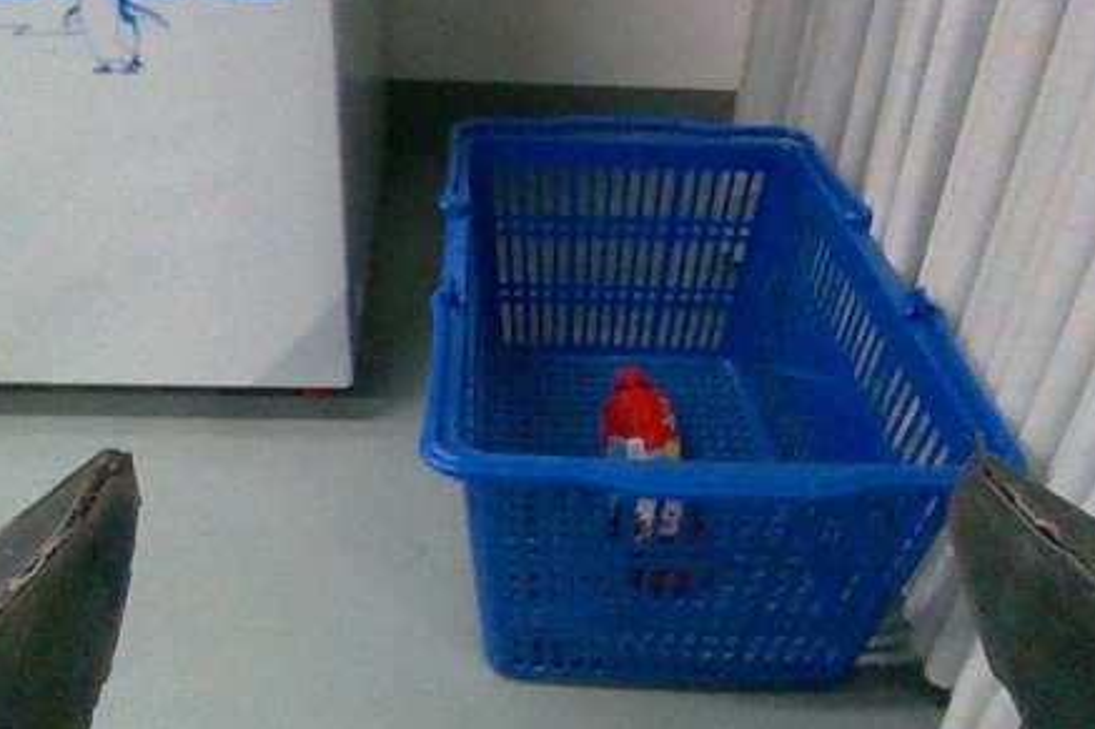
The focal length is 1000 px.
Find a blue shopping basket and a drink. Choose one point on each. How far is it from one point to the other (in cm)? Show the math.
Blue shopping basket: pixel (702, 559), depth: about 63.6 cm
Drink: pixel (642, 417), depth: about 86.4 cm
Difference in the image plane: about 5.8 cm
Depth difference = 86.4 - 63.6 = 22.8 cm
Total distance = sqrt(difference in the image plane^2 + depth difference^2) = sqrt(5.8^2 + 22.8^2) = 23.5 cm
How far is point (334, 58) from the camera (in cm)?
73.6
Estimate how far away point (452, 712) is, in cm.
70.7
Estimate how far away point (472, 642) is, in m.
0.750
